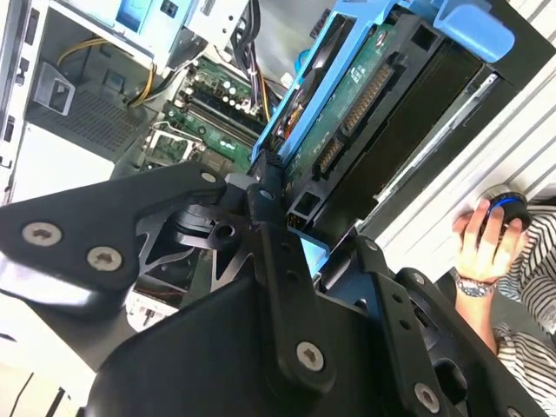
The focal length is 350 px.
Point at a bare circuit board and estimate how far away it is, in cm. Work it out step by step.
Pixel: (339, 116)
Endpoints: (307, 169), (394, 30)
Size in the image = sqrt((394 - 307)**2 + (169 - 30)**2) = 164 px
Physical size ~ 5.0 cm
Depth = focal length * physical size / size in the image = 350 * 5.0 / 164 = 10.7 cm
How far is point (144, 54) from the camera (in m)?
0.26
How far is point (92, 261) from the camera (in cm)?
6.6
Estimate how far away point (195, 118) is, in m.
0.44
